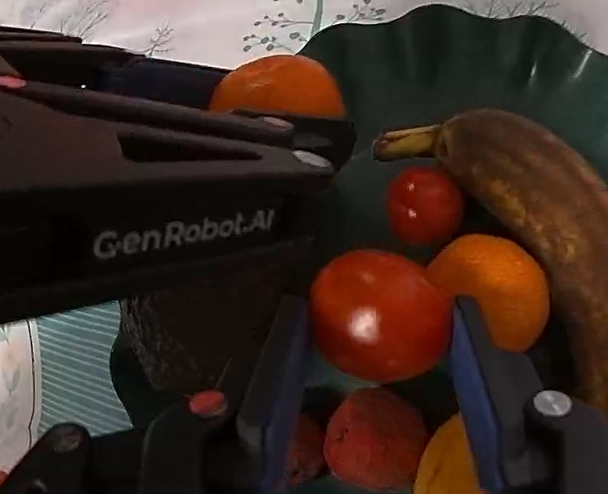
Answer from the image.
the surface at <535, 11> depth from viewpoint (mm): 200
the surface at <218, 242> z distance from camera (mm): 76
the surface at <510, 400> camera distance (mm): 80
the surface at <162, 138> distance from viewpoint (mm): 74
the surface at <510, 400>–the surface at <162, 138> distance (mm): 74
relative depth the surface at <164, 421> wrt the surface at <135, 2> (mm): -243
